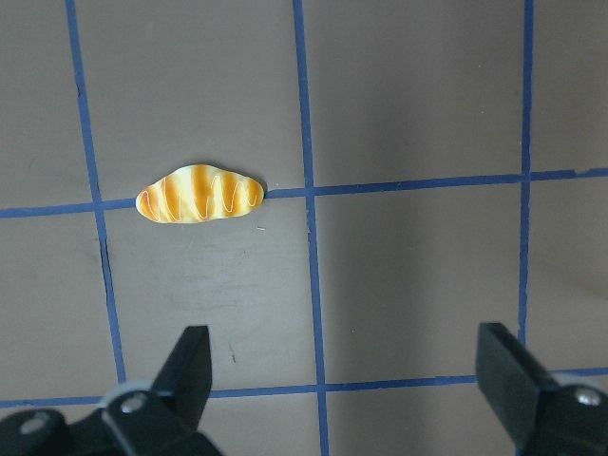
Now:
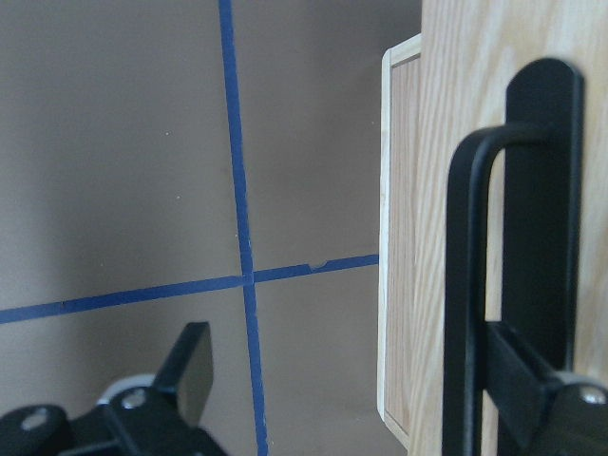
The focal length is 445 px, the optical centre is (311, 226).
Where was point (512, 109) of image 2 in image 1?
out of view
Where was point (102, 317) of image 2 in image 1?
[422, 196]
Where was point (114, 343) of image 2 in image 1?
[428, 215]
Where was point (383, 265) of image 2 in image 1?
out of view
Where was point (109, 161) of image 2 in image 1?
[439, 85]
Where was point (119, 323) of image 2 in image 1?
[432, 201]
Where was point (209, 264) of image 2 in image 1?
[498, 164]
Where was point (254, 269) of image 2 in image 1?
[531, 170]
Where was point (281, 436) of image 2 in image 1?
[537, 306]
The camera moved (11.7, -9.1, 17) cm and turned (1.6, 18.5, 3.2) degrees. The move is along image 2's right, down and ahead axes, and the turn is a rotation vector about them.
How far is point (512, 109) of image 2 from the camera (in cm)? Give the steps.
In image 1: out of view, so can't triangulate
Depth by eye ≈ 16.7 cm
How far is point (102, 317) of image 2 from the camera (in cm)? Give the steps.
In image 1: (422, 196)
Lens distortion: small
Corrected for the turn = (422, 196) rotated by (-1.6, -18.5, -3.2) degrees = (275, 207)
Disparity in x = 275 − 102 = 173 px
Pixels from centre = 275 − 311 = -36 px
Depth = (focal length × move right − pixels from centre × move ahead) ÷ disparity = (445 × 11.7 − (-36) × 17) ÷ 173 = (5206.5 − (-612)) ÷ 173 = 5818.5 ÷ 173 = 33.6 cm
